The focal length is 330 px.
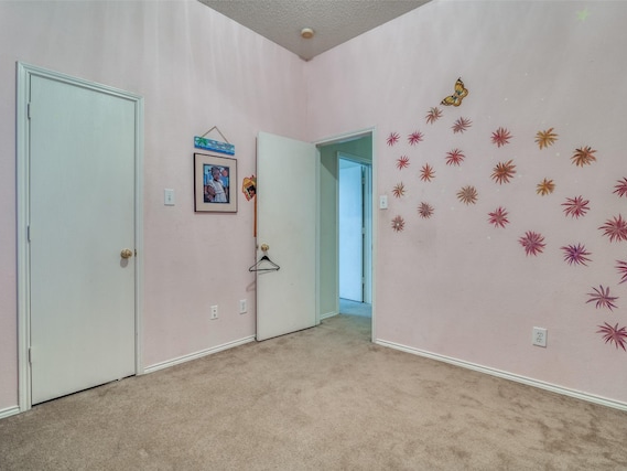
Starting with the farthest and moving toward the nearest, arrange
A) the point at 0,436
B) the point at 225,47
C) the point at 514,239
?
the point at 225,47, the point at 514,239, the point at 0,436

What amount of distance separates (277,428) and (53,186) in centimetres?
191

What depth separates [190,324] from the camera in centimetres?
263

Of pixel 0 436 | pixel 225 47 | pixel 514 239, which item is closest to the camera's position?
pixel 0 436

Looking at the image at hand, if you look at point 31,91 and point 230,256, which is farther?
point 230,256

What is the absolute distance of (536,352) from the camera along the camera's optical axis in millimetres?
2239

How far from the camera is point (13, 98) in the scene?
1.83 meters

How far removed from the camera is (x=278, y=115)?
329cm

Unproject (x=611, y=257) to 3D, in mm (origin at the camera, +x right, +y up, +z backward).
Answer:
(1746, -129, -1997)

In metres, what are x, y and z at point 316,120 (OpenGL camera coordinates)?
(0.03, 1.21, -3.50)

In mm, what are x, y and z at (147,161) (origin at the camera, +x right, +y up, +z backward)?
(-1206, 534, -2368)

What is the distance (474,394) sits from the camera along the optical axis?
2.13 m

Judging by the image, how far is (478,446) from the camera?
1617 millimetres

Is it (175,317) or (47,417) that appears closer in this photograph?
(47,417)

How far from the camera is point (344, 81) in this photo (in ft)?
10.6

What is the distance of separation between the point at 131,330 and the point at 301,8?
111 inches

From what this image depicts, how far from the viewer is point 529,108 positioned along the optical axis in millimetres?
2243

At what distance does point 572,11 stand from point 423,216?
1553 mm

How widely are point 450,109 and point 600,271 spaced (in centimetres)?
147

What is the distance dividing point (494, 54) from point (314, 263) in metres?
2.32

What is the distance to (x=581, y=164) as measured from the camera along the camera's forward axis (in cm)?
207

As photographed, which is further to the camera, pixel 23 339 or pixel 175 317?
pixel 175 317

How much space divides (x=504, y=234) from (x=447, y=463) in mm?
1531
